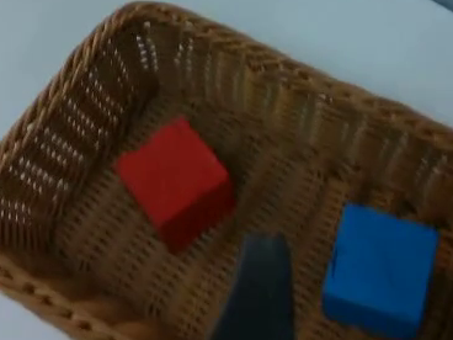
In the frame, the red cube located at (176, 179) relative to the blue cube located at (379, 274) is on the left.
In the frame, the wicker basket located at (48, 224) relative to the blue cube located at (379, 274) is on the left.
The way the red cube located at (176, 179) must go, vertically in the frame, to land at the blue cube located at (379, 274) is down.
